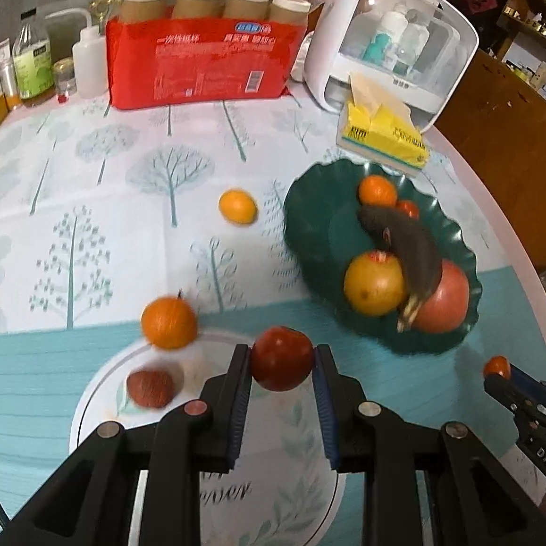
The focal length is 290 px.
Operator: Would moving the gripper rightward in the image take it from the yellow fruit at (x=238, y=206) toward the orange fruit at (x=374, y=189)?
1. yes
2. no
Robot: 1.
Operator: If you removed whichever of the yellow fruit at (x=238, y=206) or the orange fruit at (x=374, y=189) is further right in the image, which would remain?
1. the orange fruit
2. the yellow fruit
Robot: 2.
